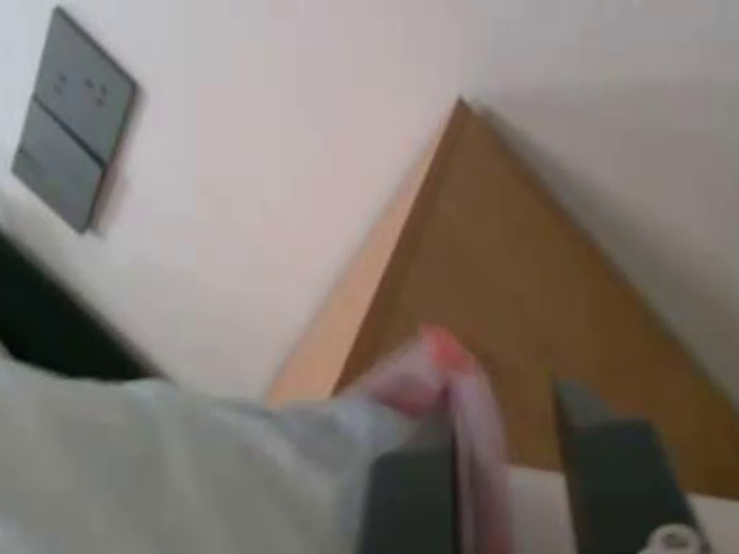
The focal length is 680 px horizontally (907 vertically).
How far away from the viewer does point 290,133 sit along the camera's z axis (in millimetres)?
654

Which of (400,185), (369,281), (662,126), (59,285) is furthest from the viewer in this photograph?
(59,285)

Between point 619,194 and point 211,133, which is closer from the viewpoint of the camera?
point 619,194

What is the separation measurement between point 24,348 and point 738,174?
0.756 metres

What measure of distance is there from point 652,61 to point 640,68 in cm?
1.0

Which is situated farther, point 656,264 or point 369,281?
point 656,264

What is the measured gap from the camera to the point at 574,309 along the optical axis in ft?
1.681

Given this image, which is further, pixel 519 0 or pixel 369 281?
pixel 519 0

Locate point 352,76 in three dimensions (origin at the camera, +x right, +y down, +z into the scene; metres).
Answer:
(-0.012, -0.131, 0.608)

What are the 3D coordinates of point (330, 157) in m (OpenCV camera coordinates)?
(-0.033, -0.083, 0.649)

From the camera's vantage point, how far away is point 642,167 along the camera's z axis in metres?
0.544

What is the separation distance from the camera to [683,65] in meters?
0.501

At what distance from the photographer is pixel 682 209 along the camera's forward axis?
1.790ft

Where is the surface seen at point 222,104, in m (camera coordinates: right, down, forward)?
(-0.134, -0.120, 0.668)

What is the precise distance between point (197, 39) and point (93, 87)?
13.0cm

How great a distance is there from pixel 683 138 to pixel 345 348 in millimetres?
323

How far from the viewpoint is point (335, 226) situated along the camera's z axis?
67.9 cm

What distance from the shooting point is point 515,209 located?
20.93 inches

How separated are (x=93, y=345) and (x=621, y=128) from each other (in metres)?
0.621

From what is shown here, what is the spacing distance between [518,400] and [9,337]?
635 millimetres

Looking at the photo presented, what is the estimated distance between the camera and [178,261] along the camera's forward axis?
0.771 meters

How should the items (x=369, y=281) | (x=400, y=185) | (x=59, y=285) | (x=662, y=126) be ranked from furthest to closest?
1. (x=59, y=285)
2. (x=400, y=185)
3. (x=662, y=126)
4. (x=369, y=281)

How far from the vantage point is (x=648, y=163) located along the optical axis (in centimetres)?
54.1
